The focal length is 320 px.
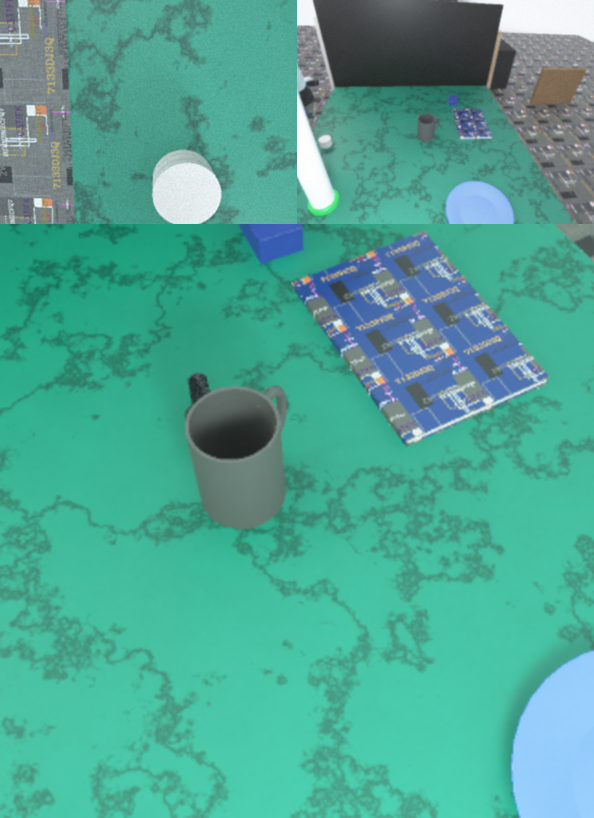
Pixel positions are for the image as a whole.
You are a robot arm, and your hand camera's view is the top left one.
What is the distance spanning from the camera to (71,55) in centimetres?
24.3

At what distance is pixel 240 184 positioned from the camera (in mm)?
254

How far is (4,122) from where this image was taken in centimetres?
96.0

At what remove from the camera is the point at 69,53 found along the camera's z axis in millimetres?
243

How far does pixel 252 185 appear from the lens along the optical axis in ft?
0.834

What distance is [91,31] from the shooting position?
240 mm

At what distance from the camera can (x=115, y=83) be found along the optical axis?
24.5 cm

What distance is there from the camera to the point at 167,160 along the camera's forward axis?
234 mm
